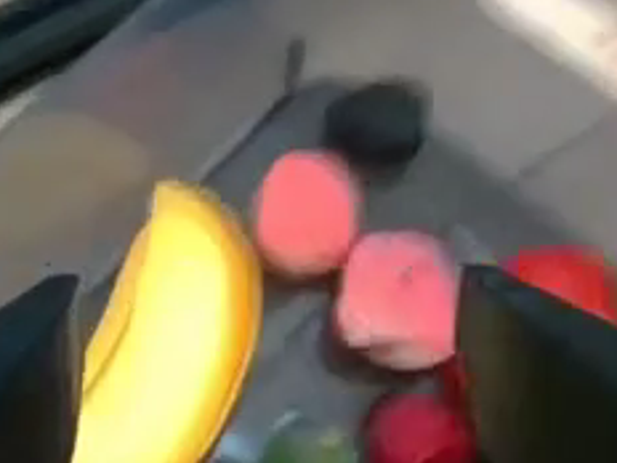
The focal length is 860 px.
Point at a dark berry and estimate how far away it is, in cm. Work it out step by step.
Position in the image: (376, 126)
Opposite edges: (323, 126), (426, 126)
Size in the image = 426 − 323 = 103 px
Real size ≈ 2.8 cm
Depth = focal length × real size / size in the image = 860 × 2.8 / 103 = 23.4 cm
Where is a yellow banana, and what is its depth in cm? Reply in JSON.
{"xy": [166, 365], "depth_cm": 18.3}
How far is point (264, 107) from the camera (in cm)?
24.7
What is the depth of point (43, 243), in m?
0.227
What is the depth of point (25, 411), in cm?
7.9
